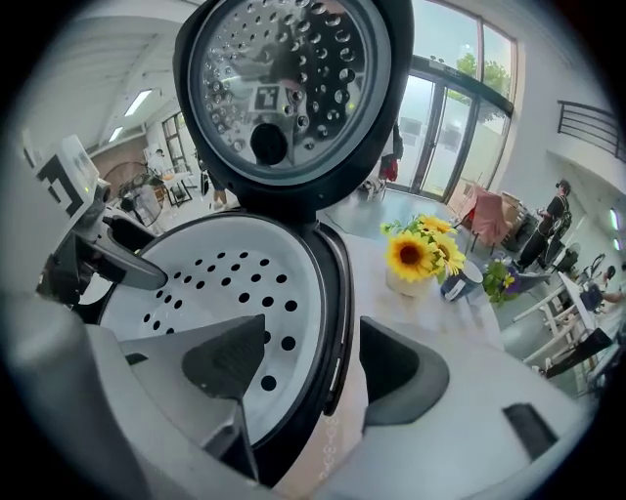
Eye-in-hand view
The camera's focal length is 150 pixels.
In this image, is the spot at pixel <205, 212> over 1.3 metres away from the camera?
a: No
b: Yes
b
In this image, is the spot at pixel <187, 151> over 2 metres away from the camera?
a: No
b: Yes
b
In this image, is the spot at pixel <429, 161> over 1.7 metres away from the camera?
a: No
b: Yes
b
